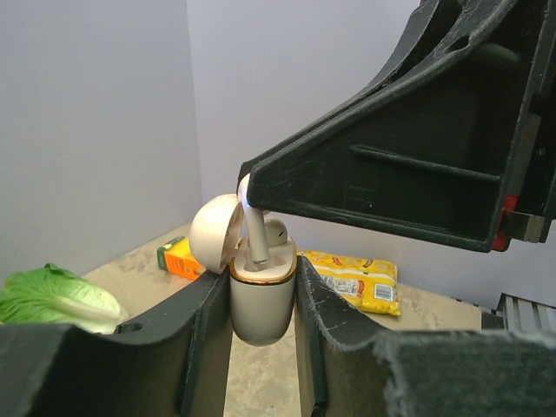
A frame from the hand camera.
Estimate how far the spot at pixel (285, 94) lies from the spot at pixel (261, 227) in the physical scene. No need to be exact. 26 inches
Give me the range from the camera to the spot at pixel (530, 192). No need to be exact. 4 inches
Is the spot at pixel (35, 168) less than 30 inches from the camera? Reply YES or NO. YES
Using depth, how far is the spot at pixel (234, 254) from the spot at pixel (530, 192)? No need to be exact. 4 inches
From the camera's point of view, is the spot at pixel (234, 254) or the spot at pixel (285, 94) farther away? the spot at pixel (285, 94)
